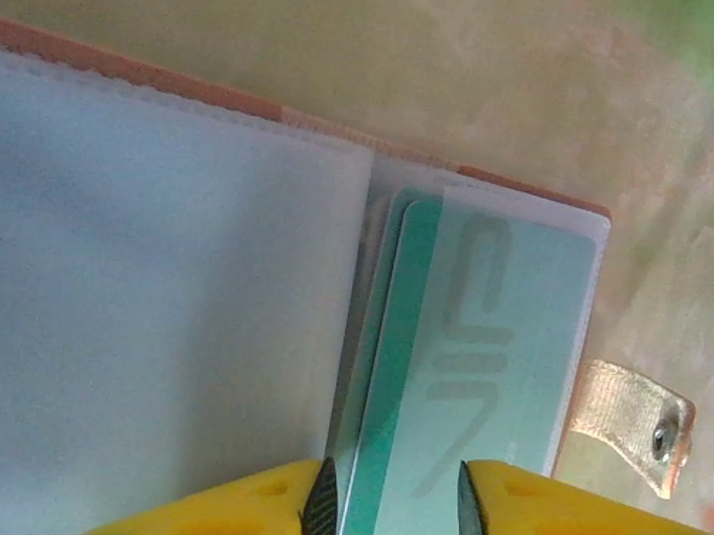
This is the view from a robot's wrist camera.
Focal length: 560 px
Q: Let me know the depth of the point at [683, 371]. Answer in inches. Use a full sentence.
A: From the lens, the point at [683, 371] is about 8.2 inches away.
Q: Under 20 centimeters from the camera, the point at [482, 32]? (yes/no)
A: Yes.
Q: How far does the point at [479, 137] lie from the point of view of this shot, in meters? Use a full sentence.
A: The point at [479, 137] is at a depth of 0.116 meters.
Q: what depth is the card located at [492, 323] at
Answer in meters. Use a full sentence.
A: Relative to the camera, the card located at [492, 323] sits at a depth of 0.113 meters.
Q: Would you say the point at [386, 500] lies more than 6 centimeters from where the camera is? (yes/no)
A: Yes.
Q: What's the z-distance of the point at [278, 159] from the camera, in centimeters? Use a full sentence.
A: The point at [278, 159] lies at roughly 7.7 centimeters from the camera.
